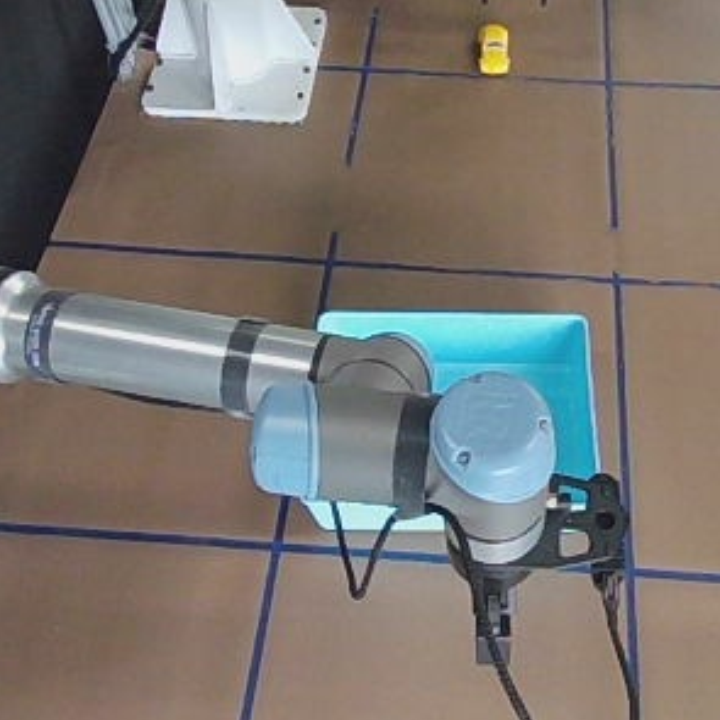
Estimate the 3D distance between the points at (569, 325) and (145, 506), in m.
0.546
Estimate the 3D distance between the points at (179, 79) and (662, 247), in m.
0.803
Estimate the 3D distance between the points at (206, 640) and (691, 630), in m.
0.522
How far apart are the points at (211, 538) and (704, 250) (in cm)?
75.7
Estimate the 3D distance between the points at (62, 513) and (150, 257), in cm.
37.6
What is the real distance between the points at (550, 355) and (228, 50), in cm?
68.6
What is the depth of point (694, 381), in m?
1.150
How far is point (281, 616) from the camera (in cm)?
98.0
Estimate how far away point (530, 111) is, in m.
1.430
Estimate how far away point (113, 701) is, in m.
0.931
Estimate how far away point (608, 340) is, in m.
1.183
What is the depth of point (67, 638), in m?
0.967
